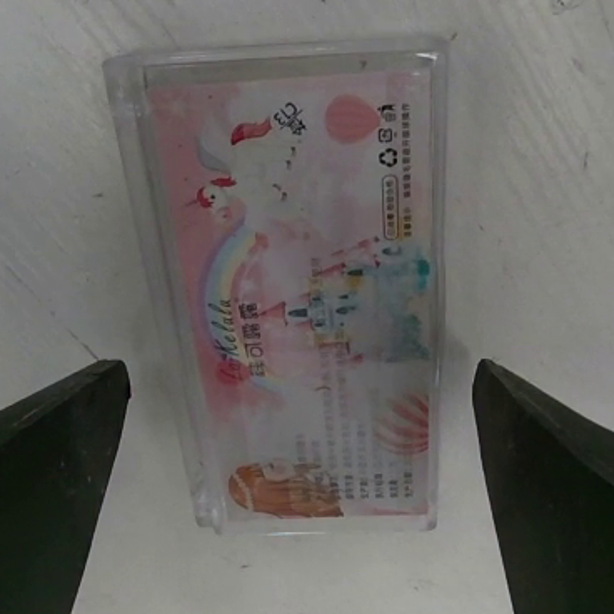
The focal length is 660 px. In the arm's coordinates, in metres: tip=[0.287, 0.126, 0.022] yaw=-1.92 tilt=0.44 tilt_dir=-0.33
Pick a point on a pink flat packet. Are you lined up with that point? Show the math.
Pink flat packet: at (302, 292)
Going straight down, the gripper lands at: (298, 374)
Offset right in the picture ≈ 0.001 m
Offset up in the picture ≈ 0.024 m
Picture right, in the arm's axes = (cos(yaw), sin(yaw)) = (cos(-1.92), sin(-1.92)) = (-0.342, -0.940)
Picture up, in the arm's axes = (-sin(yaw), cos(yaw)) = (0.940, -0.342)
Move = offset right * picture right + offset up * picture up = 0.001 * (-0.342, -0.940) + 0.024 * (0.940, -0.342) = (0.022, -0.009) m
New position = tip + move = (0.287, 0.126) + (0.022, -0.009) = (0.309, 0.117) m
Length of the move = sqrt(0.022^2 + (-0.009)^2) = 0.024 m
Lined up (within 0.02 m)? 0.024 >= 0.02, so no
